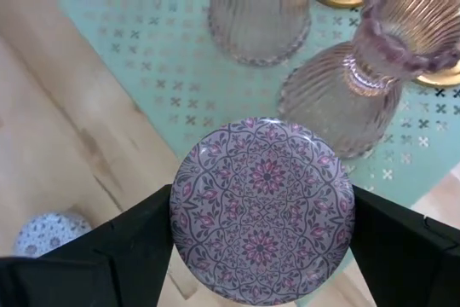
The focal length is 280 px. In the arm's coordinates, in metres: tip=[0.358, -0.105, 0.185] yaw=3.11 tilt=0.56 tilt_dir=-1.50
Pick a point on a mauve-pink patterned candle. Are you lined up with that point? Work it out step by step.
Mauve-pink patterned candle: at (263, 209)
Going straight down, the gripper lands at: (264, 199)
Error right in the picture ≈ -0.001 m
Error up in the picture ≈ -0.003 m
Picture right, in the arm's axes = (cos(yaw), sin(yaw)) = (cos(3.11), sin(3.11)) = (-1.000, 0.032)
Picture up, in the arm's axes = (-sin(yaw), cos(yaw)) = (-0.032, -1.000)
Move = error right × picture right + error up × picture up = -0.001 × (-1.000, 0.032) + (-0.003) × (-0.032, -1.000) = (0.001, 0.003) m
New position = tip + move = (0.358, -0.105) + (0.001, 0.003) = (0.359, -0.102) m
Distance to move = √(0.001² + 0.003²) = 0.003 m
Lined up (within 0.02 m)? 0.003 < 0.02, so yes
